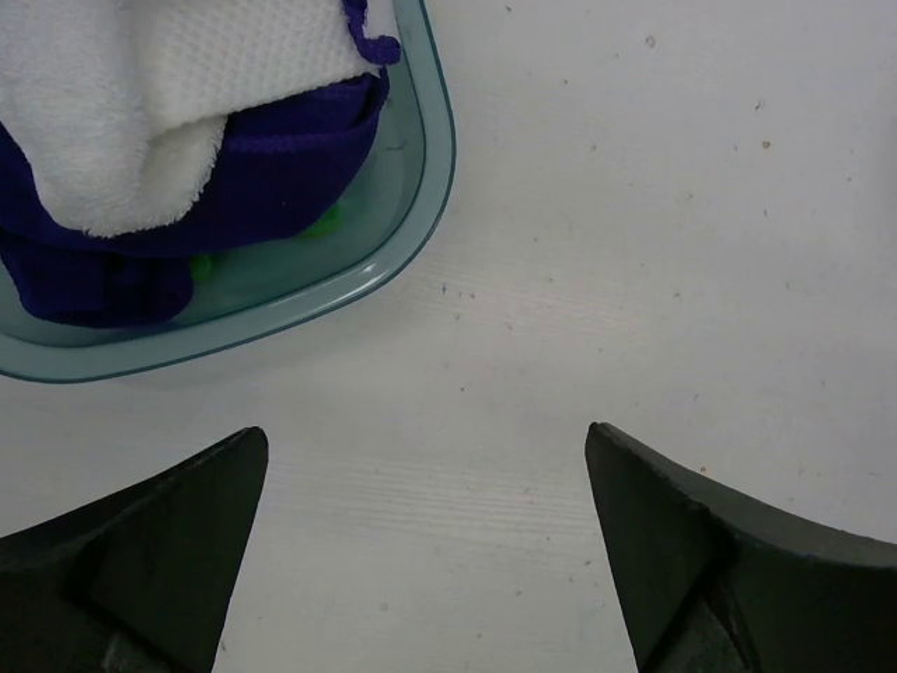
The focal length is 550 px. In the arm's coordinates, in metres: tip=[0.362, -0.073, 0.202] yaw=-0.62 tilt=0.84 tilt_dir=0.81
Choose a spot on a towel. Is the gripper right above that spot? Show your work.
Towel: pixel (119, 90)
Spot straight below the gripper: (391, 376)
Gap right in the image ≈ -0.089 m
Gap up in the image ≈ 0.099 m
Image right, in the arm's axes = (cos(yaw), sin(yaw)) = (cos(-0.62), sin(-0.62)) = (0.814, -0.581)
Image up, in the arm's axes = (-sin(yaw), cos(yaw)) = (0.581, 0.814)
Move = gap right × image right + gap up × image up = -0.089 × (0.814, -0.581) + 0.099 × (0.581, 0.814) = (-0.015, 0.132) m
Goal = tip + move = (0.362, -0.073) + (-0.015, 0.132) = (0.347, 0.059) m
Distance to move = √((-0.015)² + 0.132²) = 0.133 m
Lined up (within 0.02 m)? 0.133 ≥ 0.02, so no
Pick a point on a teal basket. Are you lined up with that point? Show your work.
Teal basket: pixel (381, 216)
Spot straight below the gripper: (391, 376)
Gap right in the image ≈ -0.006 m
Gap up in the image ≈ 0.096 m
Image right, in the arm's axes = (cos(yaw), sin(yaw)) = (cos(-0.62), sin(-0.62)) = (0.814, -0.581)
Image up, in the arm's axes = (-sin(yaw), cos(yaw)) = (0.581, 0.814)
Move = gap right × image right + gap up × image up = -0.006 × (0.814, -0.581) + 0.096 × (0.581, 0.814) = (0.051, 0.082) m
Goal = tip + move = (0.362, -0.073) + (0.051, 0.082) = (0.413, 0.009) m
Distance to move = √(0.051² + 0.082²) = 0.097 m
Lined up (within 0.02 m)? 0.097 ≥ 0.02, so no
